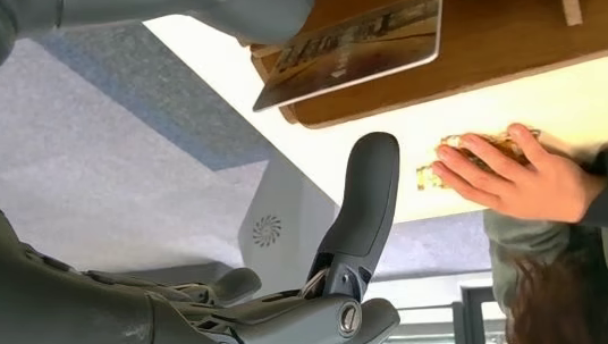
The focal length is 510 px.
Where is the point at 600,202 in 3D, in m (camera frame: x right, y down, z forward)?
(0.278, 0.029, 0.471)

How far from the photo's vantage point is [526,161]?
0.49 meters

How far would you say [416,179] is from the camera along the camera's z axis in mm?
580

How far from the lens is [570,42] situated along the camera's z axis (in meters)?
0.15

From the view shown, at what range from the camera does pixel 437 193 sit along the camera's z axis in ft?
1.98

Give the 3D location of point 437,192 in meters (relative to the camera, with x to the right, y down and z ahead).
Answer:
(0.158, 0.024, 0.601)

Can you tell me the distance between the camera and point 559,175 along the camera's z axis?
0.47 metres

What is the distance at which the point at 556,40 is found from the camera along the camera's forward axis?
0.490 ft

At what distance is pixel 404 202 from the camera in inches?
25.14

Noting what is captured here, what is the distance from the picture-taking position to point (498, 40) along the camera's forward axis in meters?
0.16

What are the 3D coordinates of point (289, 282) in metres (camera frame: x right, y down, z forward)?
(-0.042, 0.324, 1.495)

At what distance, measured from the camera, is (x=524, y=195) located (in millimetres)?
487
